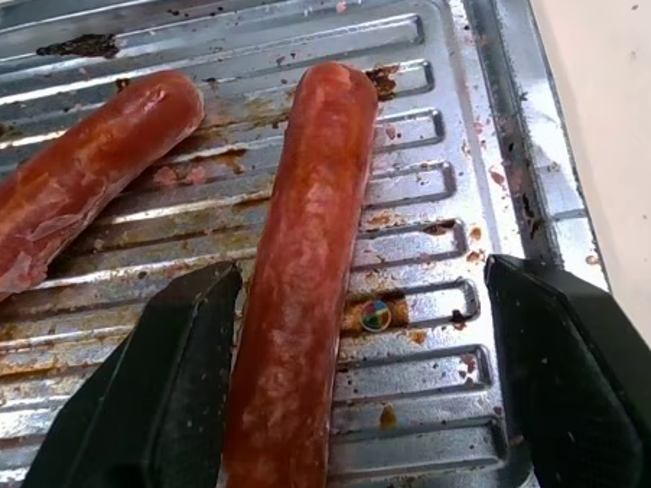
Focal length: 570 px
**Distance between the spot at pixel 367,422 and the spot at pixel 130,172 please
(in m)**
I'd say 0.07 meters.

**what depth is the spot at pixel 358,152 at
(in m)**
It's roughly 0.11 meters from the lens.

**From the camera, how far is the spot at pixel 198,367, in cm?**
Looks like 8 centimeters.

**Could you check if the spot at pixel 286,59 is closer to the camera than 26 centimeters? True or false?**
true

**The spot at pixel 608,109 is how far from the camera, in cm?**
It's about 12 centimeters away.

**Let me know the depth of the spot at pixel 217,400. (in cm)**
I'd estimate 9 centimeters.

